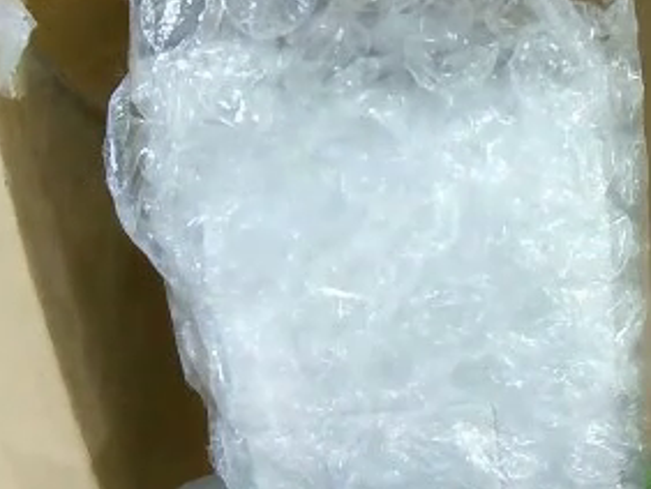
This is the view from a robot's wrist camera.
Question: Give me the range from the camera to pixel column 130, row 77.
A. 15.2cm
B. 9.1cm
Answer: B.

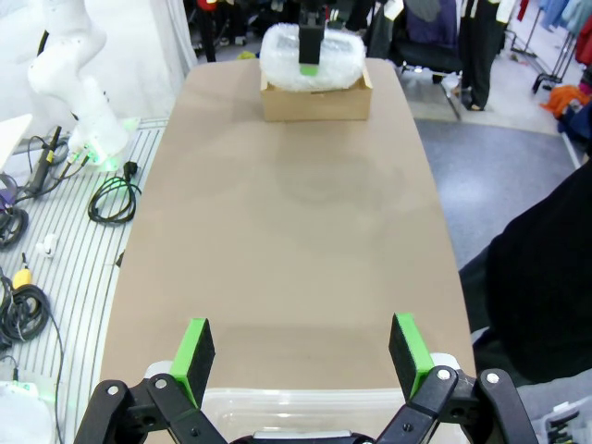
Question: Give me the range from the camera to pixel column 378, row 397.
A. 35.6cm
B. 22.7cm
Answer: A.

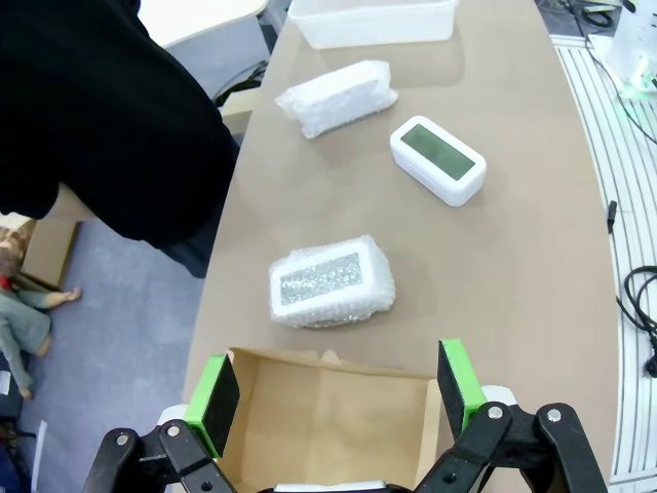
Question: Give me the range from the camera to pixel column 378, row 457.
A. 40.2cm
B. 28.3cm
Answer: A.

